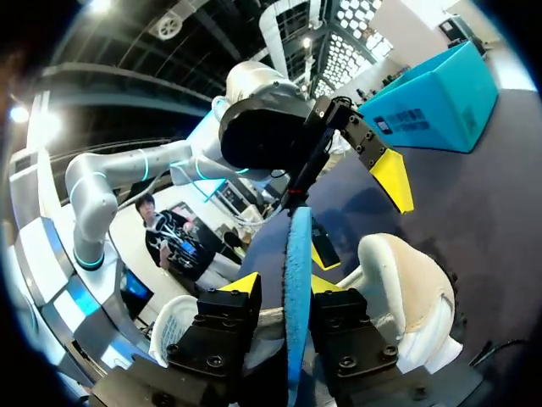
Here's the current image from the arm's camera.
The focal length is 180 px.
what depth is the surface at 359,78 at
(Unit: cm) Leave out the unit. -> 496.1
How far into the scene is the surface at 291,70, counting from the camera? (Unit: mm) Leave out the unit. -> 5829
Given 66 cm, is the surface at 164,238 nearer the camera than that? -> No.
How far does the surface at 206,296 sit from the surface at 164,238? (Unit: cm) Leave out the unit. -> 165.9
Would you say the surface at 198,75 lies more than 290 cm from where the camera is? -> Yes.
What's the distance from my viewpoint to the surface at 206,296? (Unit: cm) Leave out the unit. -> 7.7
